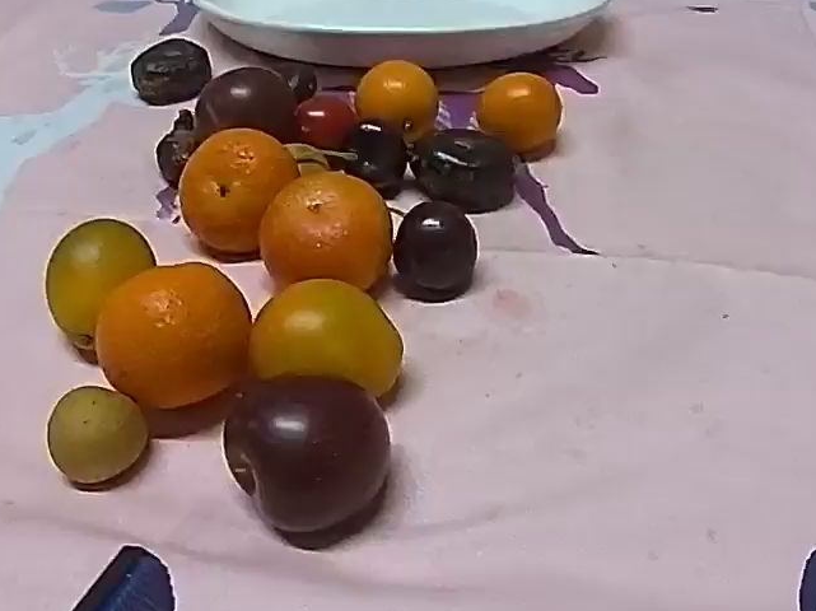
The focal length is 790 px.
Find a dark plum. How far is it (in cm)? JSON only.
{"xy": [306, 451], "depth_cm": 16.8}
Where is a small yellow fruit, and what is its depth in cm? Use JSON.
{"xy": [96, 434], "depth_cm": 18.0}
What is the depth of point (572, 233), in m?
0.289
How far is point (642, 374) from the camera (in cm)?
23.0
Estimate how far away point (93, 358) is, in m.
0.224
